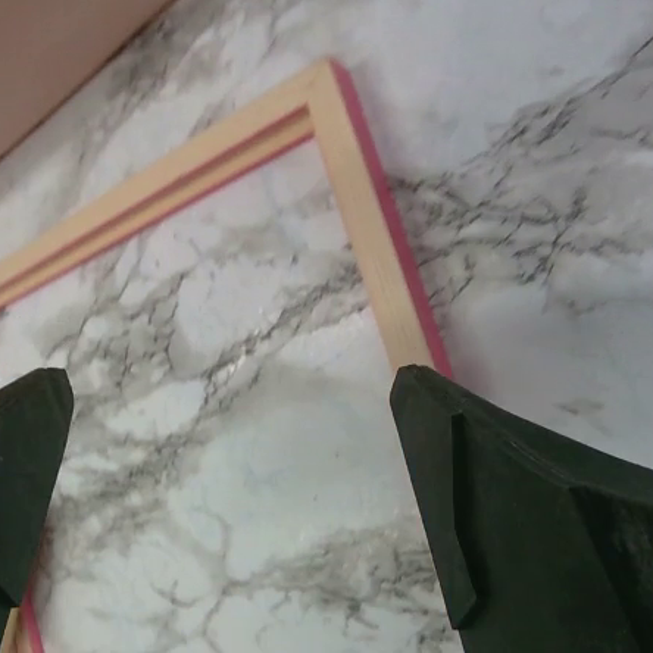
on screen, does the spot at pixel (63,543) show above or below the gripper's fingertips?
Below
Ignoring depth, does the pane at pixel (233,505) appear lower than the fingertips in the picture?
Yes
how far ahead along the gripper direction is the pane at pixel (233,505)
About 0.026 m
